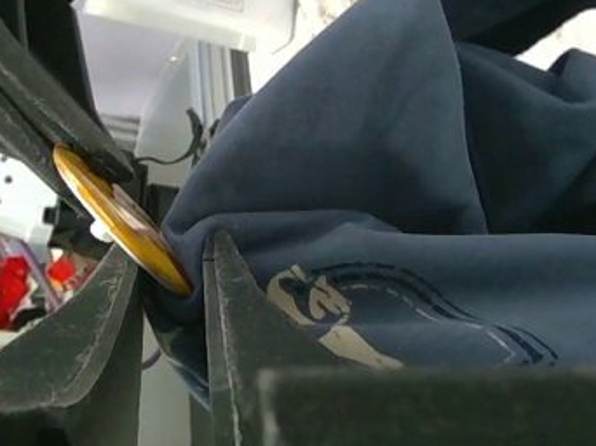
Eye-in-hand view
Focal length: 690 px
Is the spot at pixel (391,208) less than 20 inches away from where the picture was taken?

yes

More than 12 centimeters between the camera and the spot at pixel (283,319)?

no

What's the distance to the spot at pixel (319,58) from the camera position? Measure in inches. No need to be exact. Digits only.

6

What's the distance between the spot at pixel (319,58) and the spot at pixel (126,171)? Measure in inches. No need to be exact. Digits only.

2

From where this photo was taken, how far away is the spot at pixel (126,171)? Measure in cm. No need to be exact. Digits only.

15

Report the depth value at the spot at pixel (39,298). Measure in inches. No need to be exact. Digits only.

85

